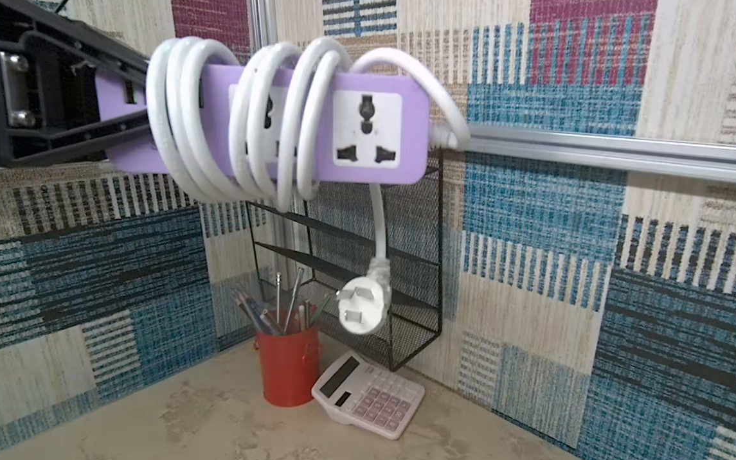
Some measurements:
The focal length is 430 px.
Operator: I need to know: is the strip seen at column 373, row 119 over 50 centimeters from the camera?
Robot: No
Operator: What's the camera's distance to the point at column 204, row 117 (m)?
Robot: 0.222 meters
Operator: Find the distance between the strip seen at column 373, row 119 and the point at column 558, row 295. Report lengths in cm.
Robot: 43.6 centimeters
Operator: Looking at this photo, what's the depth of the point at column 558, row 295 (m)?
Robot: 0.554 meters
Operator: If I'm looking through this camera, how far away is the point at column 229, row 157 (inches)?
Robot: 8.8 inches
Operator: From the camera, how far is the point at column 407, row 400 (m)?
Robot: 0.643 meters
